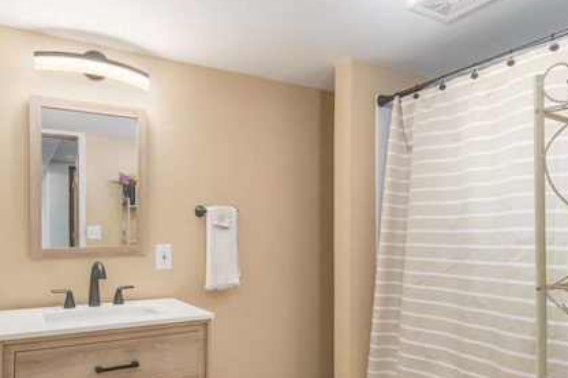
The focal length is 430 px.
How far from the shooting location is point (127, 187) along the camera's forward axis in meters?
2.13

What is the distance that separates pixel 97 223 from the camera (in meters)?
2.04

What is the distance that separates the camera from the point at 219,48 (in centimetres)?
225

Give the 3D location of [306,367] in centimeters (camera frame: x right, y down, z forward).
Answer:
(14, 114, 270)

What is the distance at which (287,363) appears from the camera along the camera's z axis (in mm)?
2620

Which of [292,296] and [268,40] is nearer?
[268,40]

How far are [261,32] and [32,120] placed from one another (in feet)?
3.71

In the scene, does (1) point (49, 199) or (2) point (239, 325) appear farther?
(2) point (239, 325)

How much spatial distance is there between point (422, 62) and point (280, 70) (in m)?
0.78

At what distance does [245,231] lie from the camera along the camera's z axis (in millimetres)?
2524

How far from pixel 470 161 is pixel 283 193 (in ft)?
3.48

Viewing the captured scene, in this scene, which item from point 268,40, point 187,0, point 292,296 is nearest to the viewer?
point 187,0

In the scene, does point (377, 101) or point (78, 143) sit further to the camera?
point (377, 101)

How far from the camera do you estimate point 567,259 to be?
167 cm

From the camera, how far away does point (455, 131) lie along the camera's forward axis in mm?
2149

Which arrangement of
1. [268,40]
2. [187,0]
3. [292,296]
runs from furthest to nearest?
1. [292,296]
2. [268,40]
3. [187,0]

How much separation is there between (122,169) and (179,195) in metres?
0.34

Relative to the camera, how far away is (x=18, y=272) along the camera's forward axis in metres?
1.83

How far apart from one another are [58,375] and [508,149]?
1989 millimetres

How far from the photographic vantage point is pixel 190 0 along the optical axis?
1792mm

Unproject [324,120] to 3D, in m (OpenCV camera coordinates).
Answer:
(0.25, -0.43, 2.91)

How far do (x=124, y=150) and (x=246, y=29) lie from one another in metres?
0.83

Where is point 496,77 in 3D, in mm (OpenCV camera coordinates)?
(889, -466, 2001)
